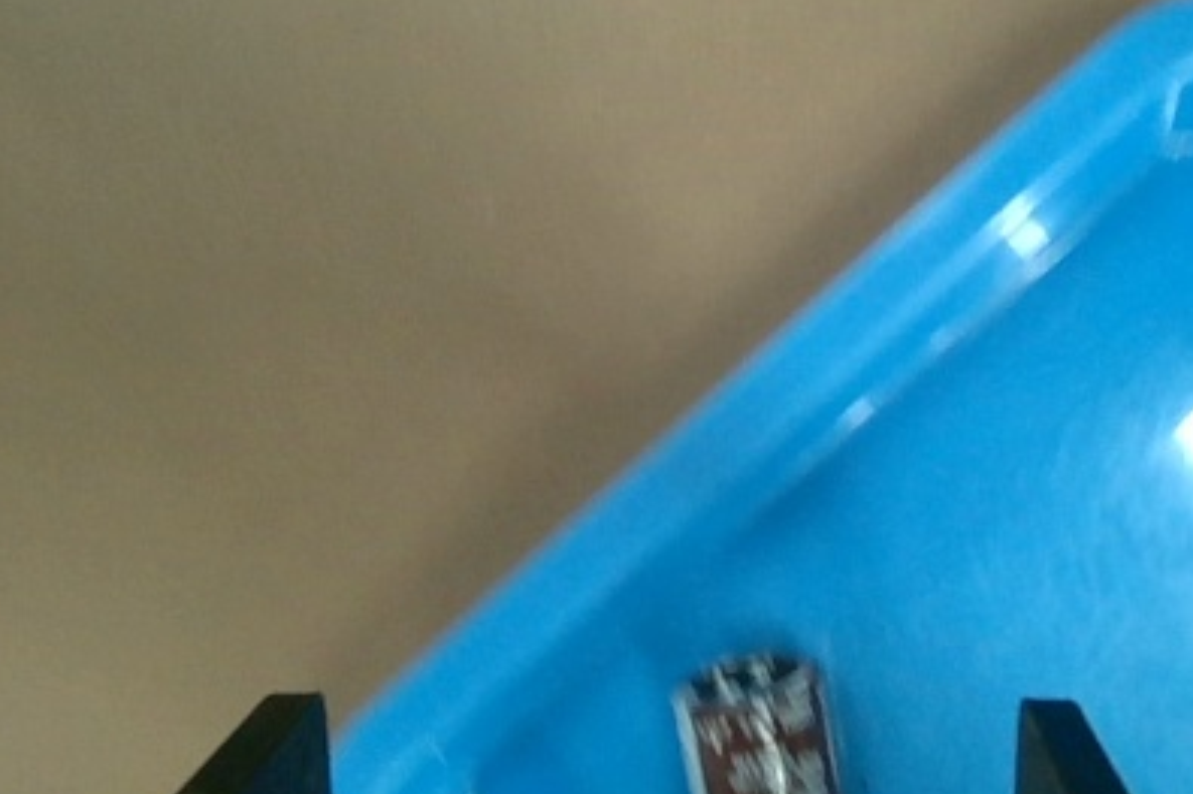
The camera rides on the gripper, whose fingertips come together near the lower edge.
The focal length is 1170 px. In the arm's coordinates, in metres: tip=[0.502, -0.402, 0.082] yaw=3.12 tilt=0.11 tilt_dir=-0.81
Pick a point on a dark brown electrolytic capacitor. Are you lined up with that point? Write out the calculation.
Dark brown electrolytic capacitor: at (753, 723)
Spot straight below the gripper: (731, 610)
Gap right in the picture: about 0.007 m
Gap up in the picture: about -0.015 m
Picture right, in the arm's axes = (cos(yaw), sin(yaw)) = (cos(3.12), sin(3.12)) = (-1.000, 0.022)
Picture up, in the arm's axes = (-sin(yaw), cos(yaw)) = (-0.022, -1.000)
Move = gap right * picture right + gap up * picture up = 0.007 * (-1.000, 0.022) + (-0.015) * (-0.022, -1.000) = (-0.007, 0.015) m
New position = tip + move = (0.502, -0.402) + (-0.007, 0.015) = (0.495, -0.387) m
Distance to move = sqrt((-0.007)^2 + 0.015^2) = 0.017 m
Lined up (within 0.02 m)? 0.017 < 0.02, so yes
